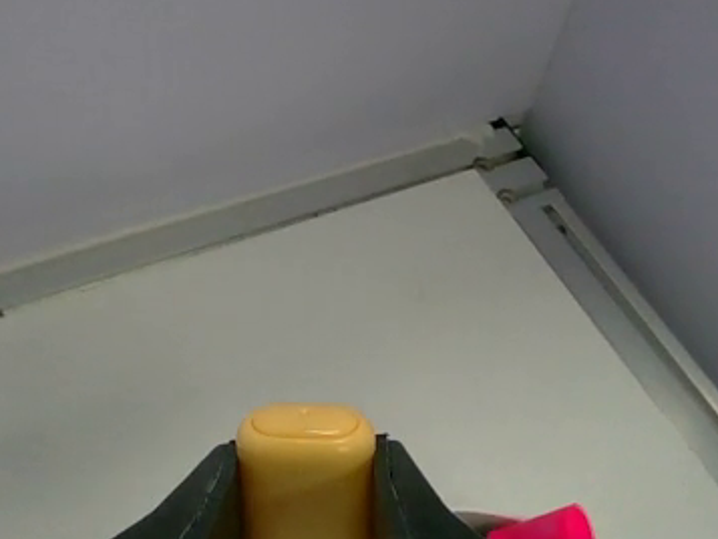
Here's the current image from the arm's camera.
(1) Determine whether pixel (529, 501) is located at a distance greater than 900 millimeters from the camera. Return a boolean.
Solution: false
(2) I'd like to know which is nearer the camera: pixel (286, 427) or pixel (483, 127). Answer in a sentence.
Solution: Pixel (286, 427) is nearer the lens.
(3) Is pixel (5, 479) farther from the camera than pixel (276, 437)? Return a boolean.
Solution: true
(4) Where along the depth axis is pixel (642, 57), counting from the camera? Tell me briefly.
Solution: Around 453 millimeters.
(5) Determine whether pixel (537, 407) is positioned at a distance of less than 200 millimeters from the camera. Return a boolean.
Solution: false
